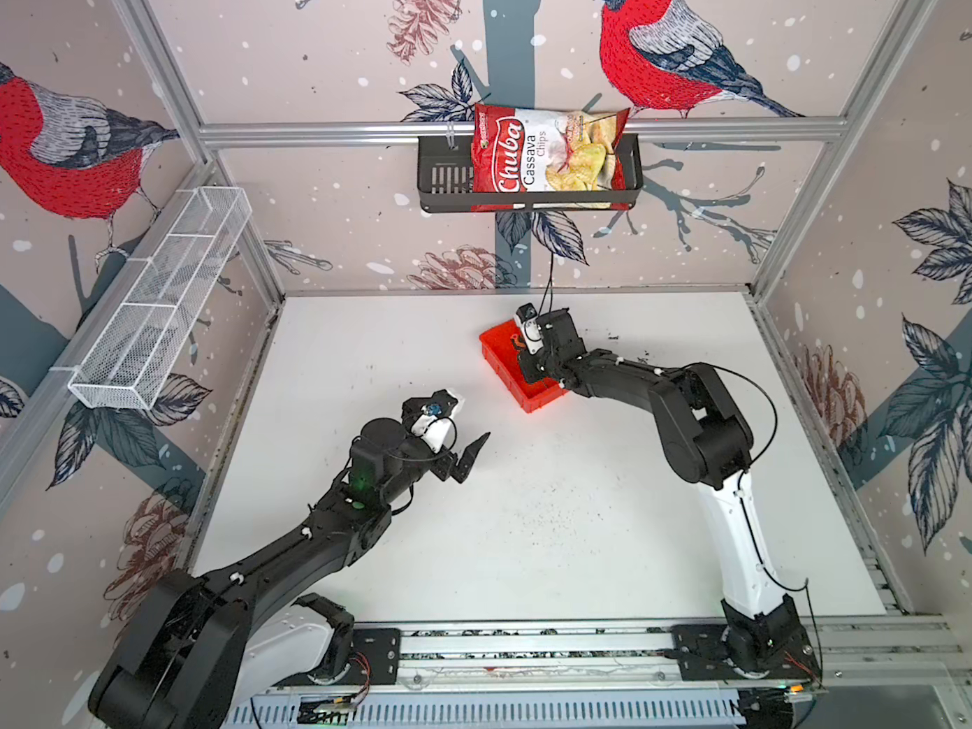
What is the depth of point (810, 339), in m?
1.09
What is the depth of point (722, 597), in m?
0.69
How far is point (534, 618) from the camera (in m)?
0.79
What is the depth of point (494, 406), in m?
1.04
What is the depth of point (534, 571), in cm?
83.2
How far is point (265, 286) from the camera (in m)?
1.22
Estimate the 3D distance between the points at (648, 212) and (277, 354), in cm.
88.2
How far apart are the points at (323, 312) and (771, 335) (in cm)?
107.2
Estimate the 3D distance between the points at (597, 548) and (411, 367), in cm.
51.2
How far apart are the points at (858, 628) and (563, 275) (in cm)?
85.2
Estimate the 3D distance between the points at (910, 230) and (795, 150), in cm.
27.5
